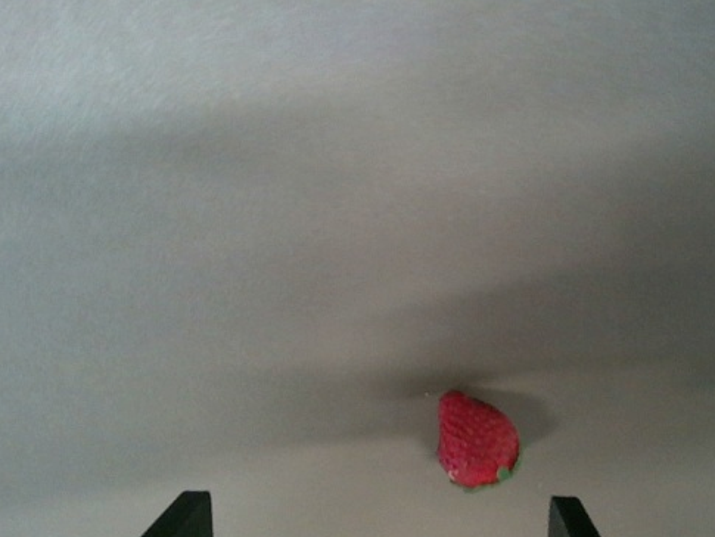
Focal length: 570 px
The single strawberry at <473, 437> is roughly 3.0 centimeters across.
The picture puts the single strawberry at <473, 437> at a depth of 20.7 centimeters.
